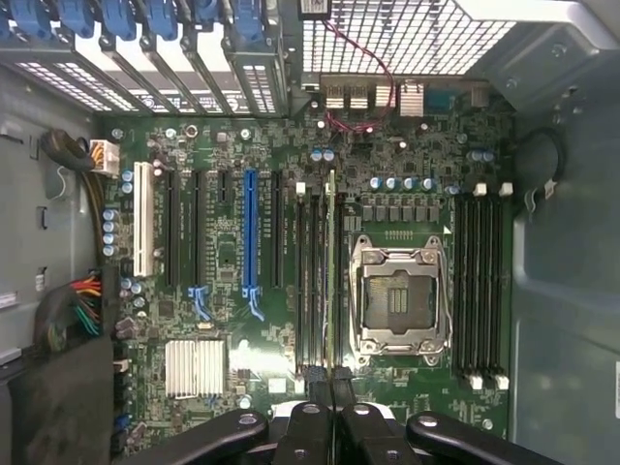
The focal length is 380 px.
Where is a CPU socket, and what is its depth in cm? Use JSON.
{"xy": [399, 290], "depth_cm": 29.9}
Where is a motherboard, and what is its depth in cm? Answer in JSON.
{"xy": [281, 247], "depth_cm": 29.8}
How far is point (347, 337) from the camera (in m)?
0.301
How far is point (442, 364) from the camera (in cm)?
30.3
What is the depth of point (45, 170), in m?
0.240
